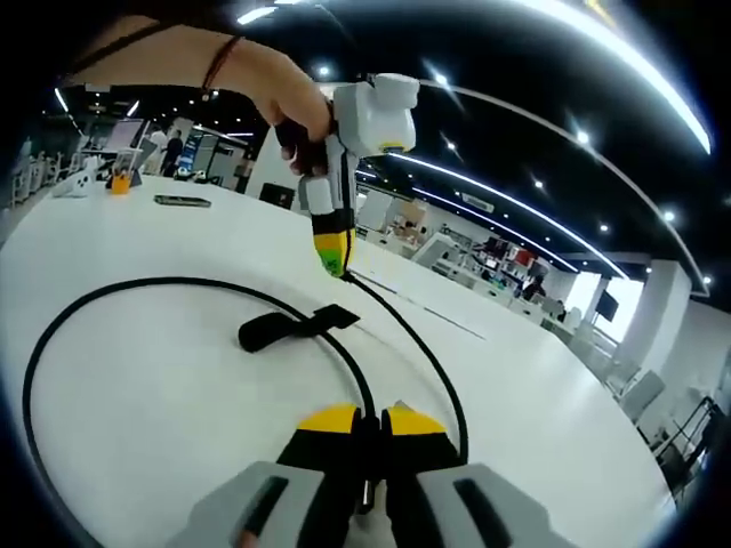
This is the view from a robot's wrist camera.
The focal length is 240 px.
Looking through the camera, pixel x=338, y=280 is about 35.2 cm away.
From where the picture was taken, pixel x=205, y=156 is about 410.1 cm away.
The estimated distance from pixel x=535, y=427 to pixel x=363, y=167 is 584.1 cm.
